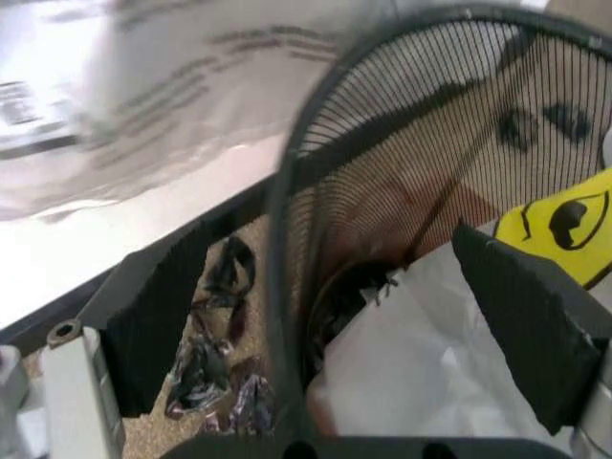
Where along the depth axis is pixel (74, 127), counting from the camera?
Approx. 5.5 inches
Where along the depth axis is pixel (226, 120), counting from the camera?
Approx. 6.7 inches
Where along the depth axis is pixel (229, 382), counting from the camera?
Approx. 13.9 inches
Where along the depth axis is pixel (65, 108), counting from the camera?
Approx. 5.2 inches
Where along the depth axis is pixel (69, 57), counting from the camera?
Approx. 4.8 inches
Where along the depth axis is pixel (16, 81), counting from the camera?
Approx. 4.8 inches
